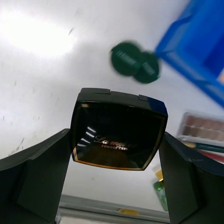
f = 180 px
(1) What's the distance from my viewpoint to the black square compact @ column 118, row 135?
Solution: 0.13 m
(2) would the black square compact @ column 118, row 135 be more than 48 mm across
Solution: yes
